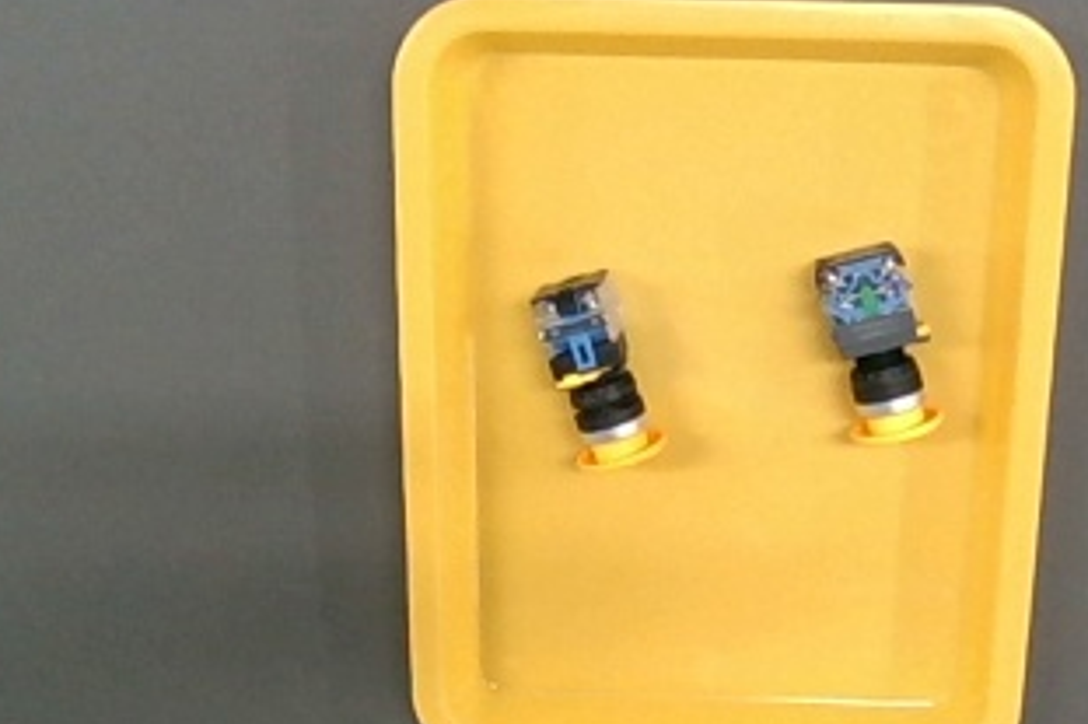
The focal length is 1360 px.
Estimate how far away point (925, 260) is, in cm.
56.7
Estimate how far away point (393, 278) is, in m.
0.58
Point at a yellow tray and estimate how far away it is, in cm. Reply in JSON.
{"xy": [781, 599], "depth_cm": 60.8}
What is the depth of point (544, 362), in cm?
58.3
